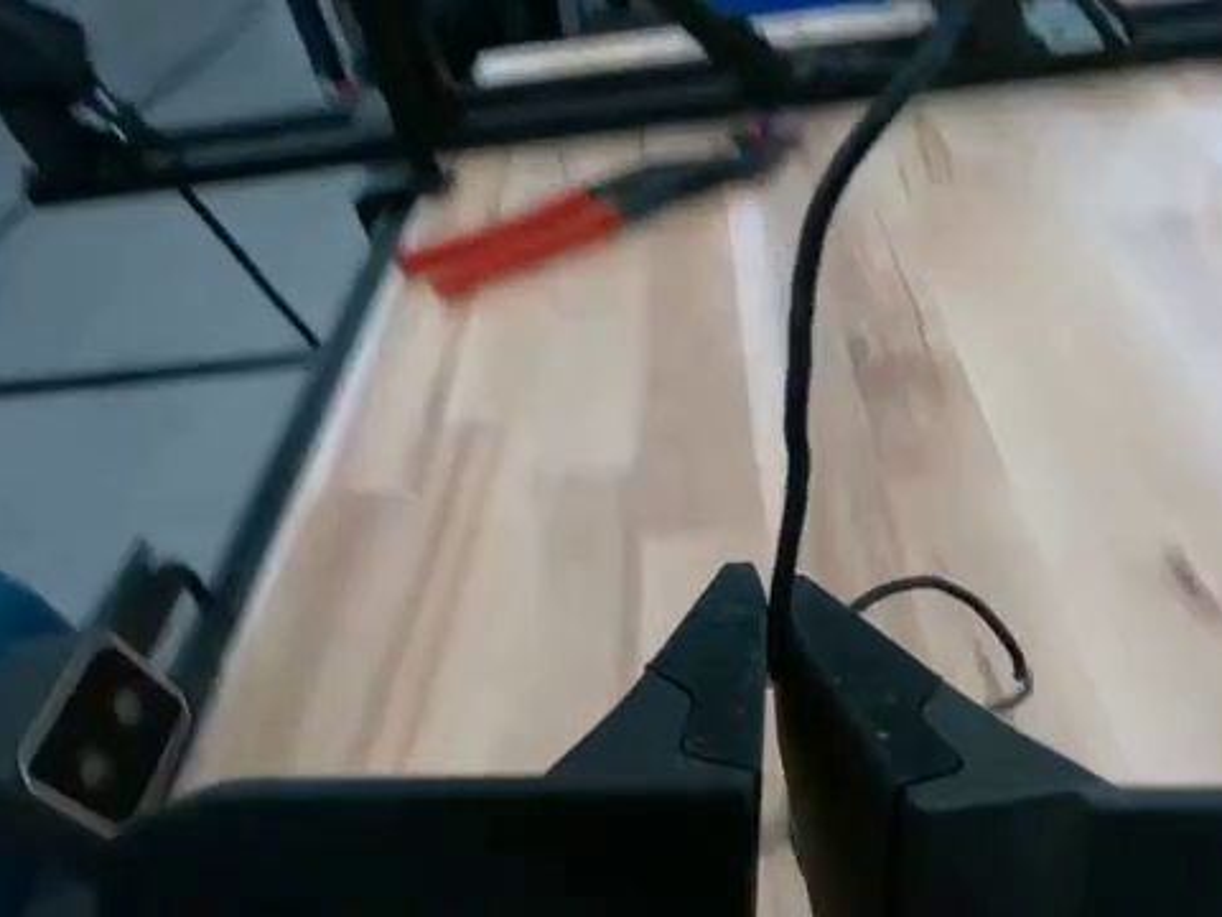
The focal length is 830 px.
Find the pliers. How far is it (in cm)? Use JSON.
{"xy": [581, 215], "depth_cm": 45.0}
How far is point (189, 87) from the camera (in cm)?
294.8
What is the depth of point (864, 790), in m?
0.066
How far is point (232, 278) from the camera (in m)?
2.006
